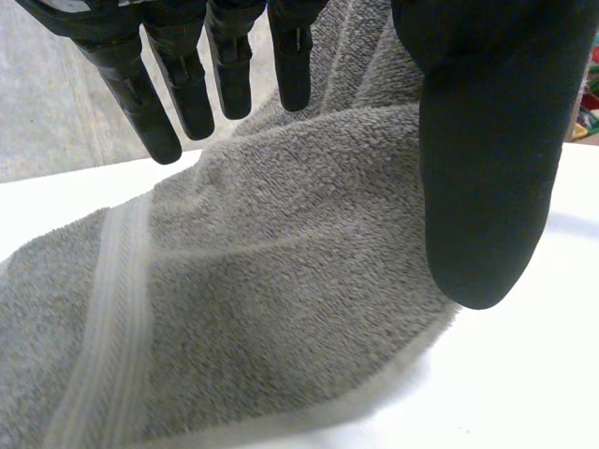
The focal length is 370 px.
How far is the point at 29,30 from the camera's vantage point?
538 millimetres

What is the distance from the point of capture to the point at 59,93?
1.904 ft

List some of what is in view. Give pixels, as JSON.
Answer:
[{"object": "flat woven band", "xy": [104, 309]}]

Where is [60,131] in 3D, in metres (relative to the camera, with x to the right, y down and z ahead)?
(-0.393, -0.158, 0.596)

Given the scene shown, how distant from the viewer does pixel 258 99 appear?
0.787m

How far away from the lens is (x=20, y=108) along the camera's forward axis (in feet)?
1.832

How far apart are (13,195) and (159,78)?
306mm

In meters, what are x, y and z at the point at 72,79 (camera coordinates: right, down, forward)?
(-0.367, -0.238, 0.586)

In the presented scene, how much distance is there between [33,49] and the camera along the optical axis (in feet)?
1.794

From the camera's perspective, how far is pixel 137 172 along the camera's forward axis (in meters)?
0.609

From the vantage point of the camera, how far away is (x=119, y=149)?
65.5cm

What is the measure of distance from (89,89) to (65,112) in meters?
0.055

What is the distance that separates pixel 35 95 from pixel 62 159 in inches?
4.00

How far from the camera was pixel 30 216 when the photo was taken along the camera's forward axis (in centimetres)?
44.1

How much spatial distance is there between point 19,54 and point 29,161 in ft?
0.516
